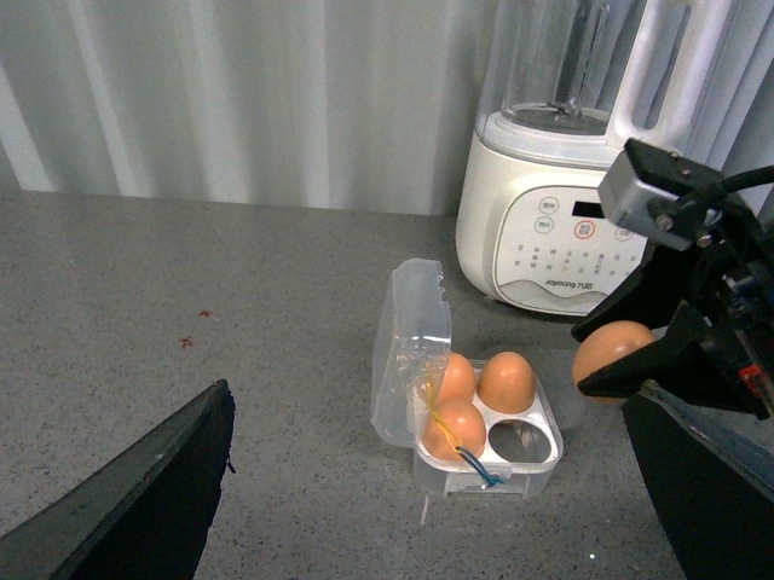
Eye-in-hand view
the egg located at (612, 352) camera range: 26 centimeters
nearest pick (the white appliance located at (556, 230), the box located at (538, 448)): the box
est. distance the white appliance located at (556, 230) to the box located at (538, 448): 21 centimeters
